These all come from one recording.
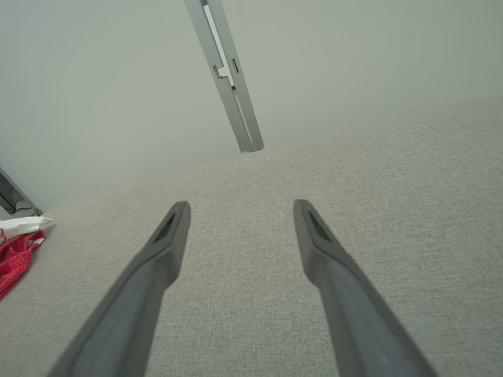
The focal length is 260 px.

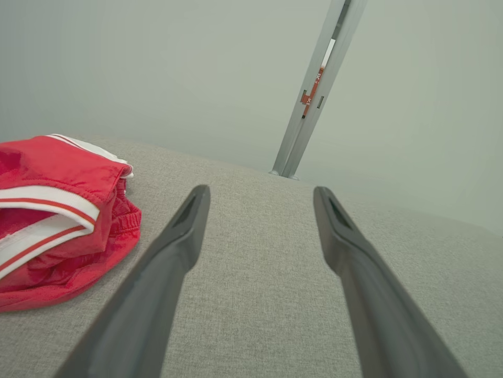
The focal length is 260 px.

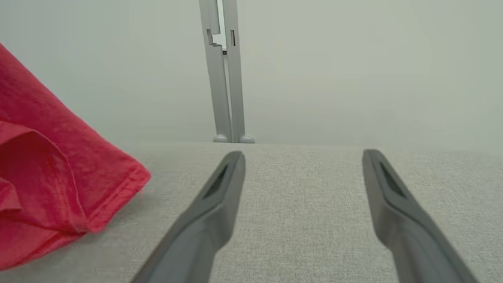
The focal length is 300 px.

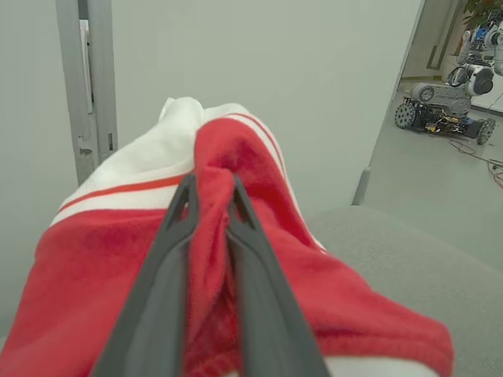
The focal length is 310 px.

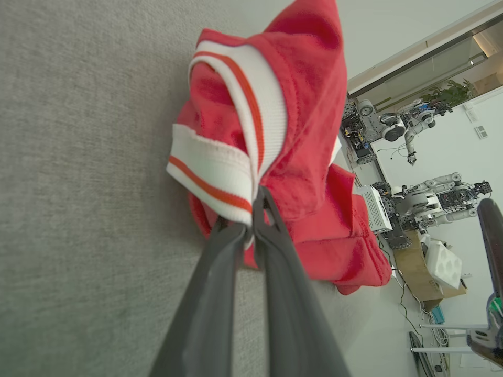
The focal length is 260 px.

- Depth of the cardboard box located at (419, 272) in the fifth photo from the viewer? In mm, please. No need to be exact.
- The camera is 2533 mm from the cardboard box located at (419, 272) in the fifth photo.
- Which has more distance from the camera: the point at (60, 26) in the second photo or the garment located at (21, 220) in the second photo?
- The point at (60, 26) in the second photo.
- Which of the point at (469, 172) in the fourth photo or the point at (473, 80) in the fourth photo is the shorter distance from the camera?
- Closer: the point at (469, 172) in the fourth photo
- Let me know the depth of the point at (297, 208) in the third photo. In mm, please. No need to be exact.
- Somewhere near 315 mm.
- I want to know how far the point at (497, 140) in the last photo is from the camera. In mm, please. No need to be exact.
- Roughly 3021 mm from the viewpoint.
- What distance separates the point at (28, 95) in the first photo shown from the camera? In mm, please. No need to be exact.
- Its depth is about 772 mm.
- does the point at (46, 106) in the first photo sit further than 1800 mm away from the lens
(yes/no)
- no
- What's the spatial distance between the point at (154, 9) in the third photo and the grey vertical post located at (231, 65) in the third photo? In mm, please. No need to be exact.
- Somewhere around 207 mm.
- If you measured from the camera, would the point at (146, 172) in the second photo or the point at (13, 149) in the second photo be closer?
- The point at (13, 149) in the second photo is closer.
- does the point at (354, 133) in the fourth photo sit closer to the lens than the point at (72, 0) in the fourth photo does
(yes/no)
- no
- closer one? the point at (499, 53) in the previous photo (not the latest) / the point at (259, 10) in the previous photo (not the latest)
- The point at (259, 10) in the previous photo (not the latest) is closer.
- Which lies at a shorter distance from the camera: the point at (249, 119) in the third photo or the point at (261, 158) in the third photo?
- The point at (261, 158) in the third photo sits closer.
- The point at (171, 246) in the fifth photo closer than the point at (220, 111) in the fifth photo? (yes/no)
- no
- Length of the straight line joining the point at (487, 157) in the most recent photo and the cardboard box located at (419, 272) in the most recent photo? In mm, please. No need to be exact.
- roughly 1732 mm
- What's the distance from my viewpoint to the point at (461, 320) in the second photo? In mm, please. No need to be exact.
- Depth: 302 mm.
